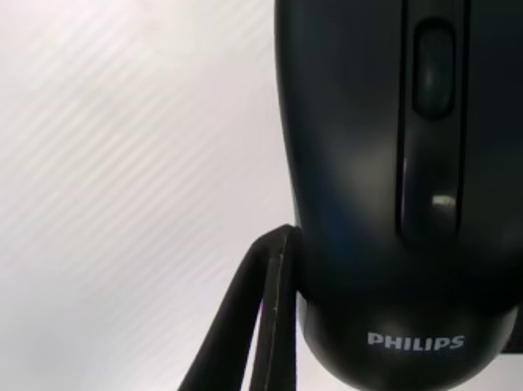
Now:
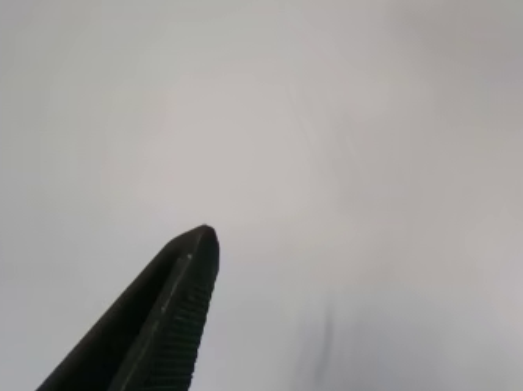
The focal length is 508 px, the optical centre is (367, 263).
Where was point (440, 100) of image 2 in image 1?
out of view
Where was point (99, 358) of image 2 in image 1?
on the gripper
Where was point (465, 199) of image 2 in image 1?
out of view
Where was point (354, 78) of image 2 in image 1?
out of view
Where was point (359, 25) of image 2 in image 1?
out of view
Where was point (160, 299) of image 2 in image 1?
on the gripper
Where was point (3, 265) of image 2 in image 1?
out of view
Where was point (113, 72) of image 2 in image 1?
out of view
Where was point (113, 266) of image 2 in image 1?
out of view
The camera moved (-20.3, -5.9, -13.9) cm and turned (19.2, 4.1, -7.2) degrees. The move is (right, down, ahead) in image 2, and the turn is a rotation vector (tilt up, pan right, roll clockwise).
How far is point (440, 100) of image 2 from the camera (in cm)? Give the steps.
Same point in image 1: out of view, so can't triangulate
Depth: about 34.4 cm
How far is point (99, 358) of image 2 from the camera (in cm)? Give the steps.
Same point in image 1: it moves with the camera, so can't triangulate
Depth: about 8.4 cm
